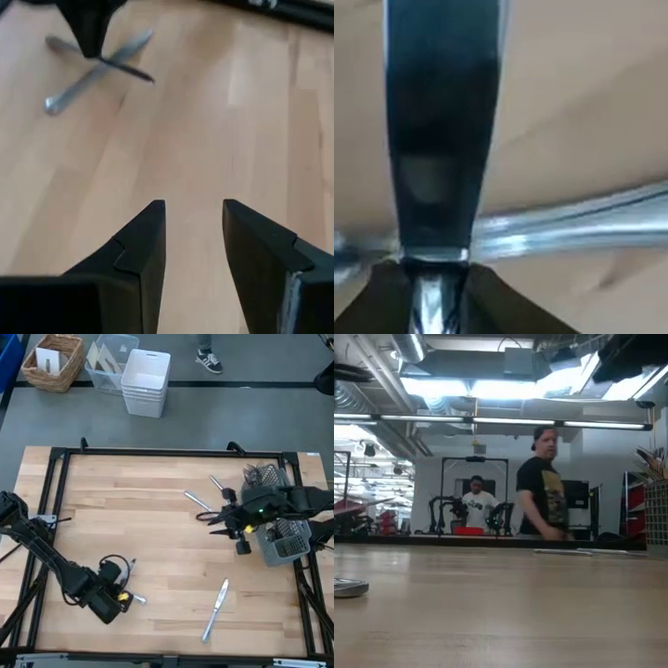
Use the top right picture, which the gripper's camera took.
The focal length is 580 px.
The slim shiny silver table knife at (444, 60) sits 7.8 cm from the camera.
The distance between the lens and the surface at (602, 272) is 16.2 cm.
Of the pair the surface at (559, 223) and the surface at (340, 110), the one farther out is the surface at (559, 223).
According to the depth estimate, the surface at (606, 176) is 16.3 cm from the camera.
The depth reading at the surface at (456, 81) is 8.0 cm.
